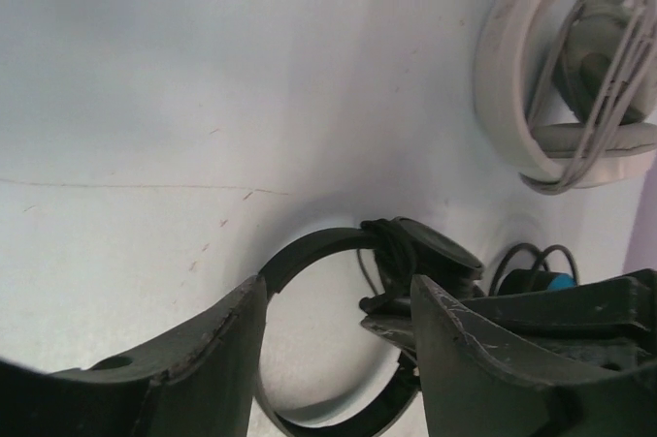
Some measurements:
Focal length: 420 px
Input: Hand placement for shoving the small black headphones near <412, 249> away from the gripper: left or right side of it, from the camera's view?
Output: left
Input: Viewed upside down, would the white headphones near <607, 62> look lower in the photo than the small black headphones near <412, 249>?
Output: yes
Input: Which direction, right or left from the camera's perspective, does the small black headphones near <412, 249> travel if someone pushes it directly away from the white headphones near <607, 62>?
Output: left
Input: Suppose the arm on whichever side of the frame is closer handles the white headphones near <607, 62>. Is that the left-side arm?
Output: no
